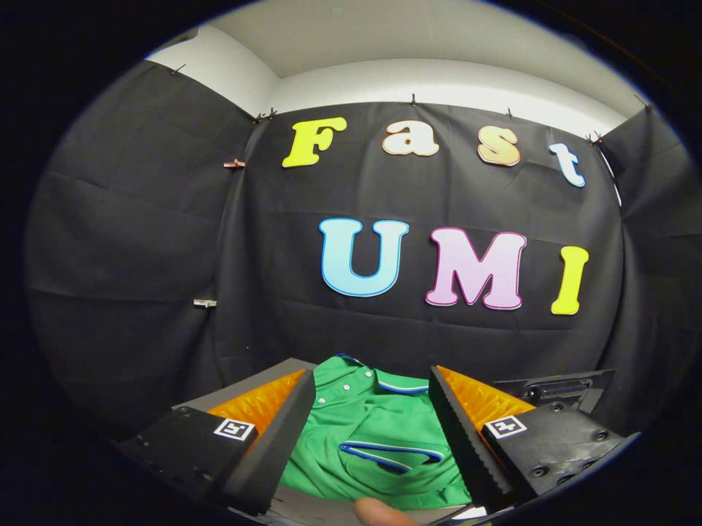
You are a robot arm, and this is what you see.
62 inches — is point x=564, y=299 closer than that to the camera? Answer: Yes
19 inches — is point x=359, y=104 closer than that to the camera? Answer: No
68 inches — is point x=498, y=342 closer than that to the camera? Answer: Yes
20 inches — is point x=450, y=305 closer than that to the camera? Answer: No
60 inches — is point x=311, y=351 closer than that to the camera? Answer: Yes
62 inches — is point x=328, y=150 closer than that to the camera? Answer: Yes
